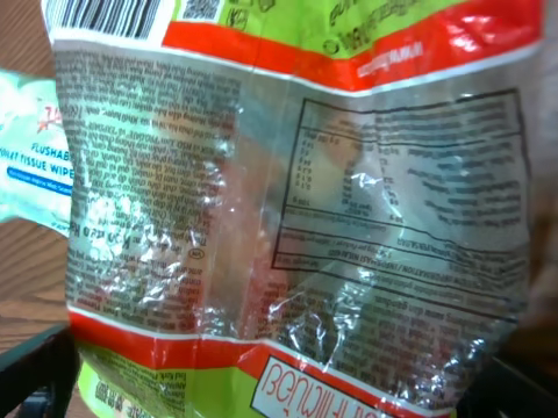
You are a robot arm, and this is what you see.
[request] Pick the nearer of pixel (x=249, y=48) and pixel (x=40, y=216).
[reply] pixel (x=249, y=48)
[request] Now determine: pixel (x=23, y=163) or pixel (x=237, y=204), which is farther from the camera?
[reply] Pixel (x=23, y=163), it's more distant.
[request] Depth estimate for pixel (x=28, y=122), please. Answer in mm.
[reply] About 154 millimeters.
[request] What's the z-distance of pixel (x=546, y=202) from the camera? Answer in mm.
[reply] It's 90 millimeters away.
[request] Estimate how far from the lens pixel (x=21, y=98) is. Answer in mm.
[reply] Its depth is about 157 millimeters.
